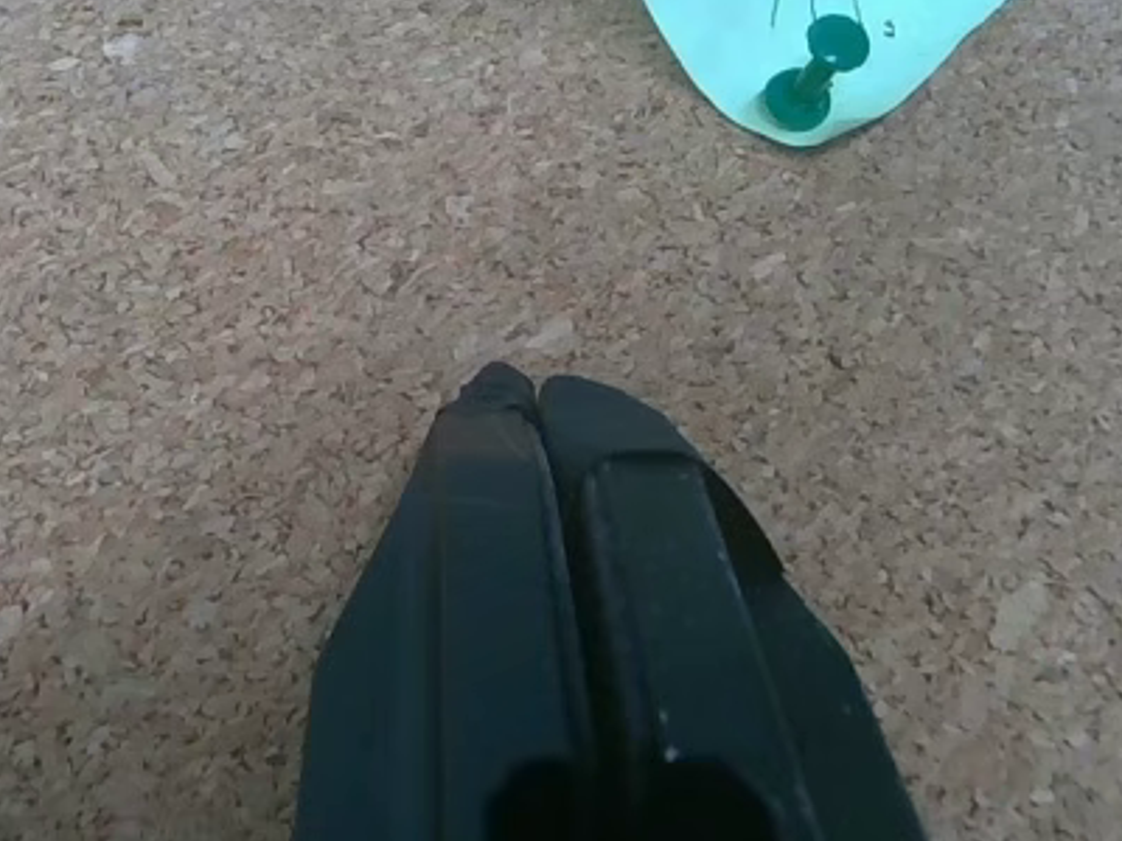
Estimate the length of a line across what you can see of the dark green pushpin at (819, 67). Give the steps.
Physical size: about 1.4 cm
Endpoints: (779, 125), (854, 20)
Size in pixels = sqrt((854 - 779)^2 + (125 - 20)^2) = 129 px
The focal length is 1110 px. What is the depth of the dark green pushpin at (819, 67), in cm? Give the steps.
Distance from the camera = focal length * physical size / size in pixels = 1110 * 1.4 / 129 = 12.0 cm
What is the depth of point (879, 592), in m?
0.098
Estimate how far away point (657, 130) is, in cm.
12.5
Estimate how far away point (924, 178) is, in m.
0.124
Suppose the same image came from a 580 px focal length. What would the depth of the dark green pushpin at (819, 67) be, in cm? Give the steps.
Distance from the camera = focal length * physical size / size in pixels = 580 * 1.4 / 129 = 6.3 cm
